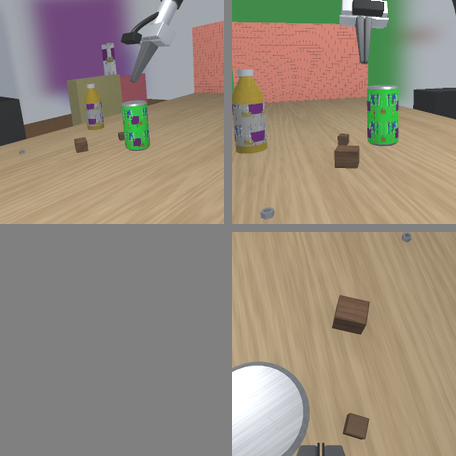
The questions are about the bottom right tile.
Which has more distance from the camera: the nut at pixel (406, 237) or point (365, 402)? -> The nut at pixel (406, 237) is the more distant one.
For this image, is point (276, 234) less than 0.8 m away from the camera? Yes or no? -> yes
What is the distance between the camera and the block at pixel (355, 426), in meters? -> I'd estimate 0.243 m.
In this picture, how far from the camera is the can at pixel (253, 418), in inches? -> About 5.3 in.
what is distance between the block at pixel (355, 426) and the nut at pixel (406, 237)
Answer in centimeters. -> approx 30.3 cm
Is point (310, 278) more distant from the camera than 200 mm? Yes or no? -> yes
